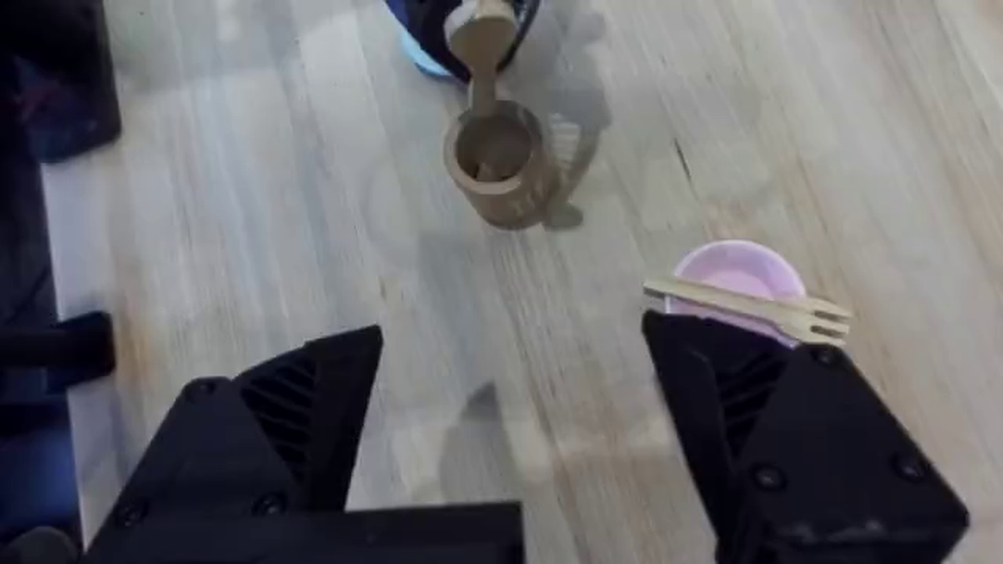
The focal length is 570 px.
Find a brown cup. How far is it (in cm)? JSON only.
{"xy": [496, 148], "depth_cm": 35.4}
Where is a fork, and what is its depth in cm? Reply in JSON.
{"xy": [809, 318], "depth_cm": 31.6}
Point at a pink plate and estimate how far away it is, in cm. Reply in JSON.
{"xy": [732, 265], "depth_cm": 34.0}
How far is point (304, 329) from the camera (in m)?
0.38
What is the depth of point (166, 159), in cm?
41.5
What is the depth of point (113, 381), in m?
0.39
